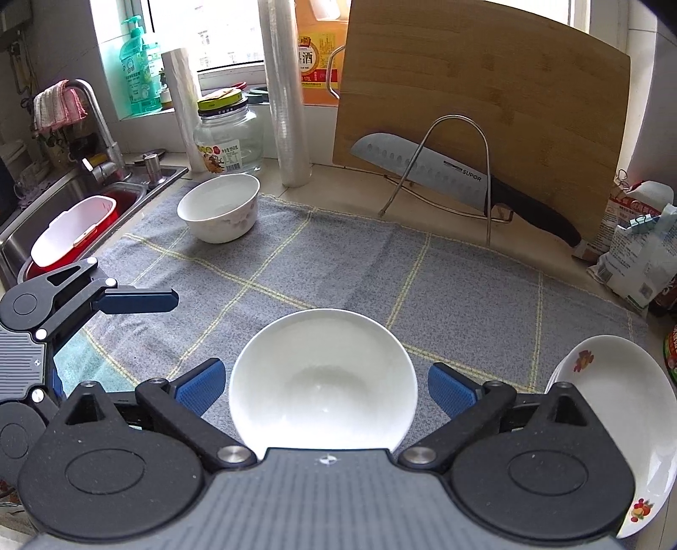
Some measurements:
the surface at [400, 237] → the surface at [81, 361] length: 40.0 centimetres
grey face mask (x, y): no grey face mask visible
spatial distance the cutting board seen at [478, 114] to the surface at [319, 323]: 29.1 centimetres
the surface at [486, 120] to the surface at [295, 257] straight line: 27.1 centimetres
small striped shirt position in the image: not in view
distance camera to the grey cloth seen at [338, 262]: 34.3 centimetres
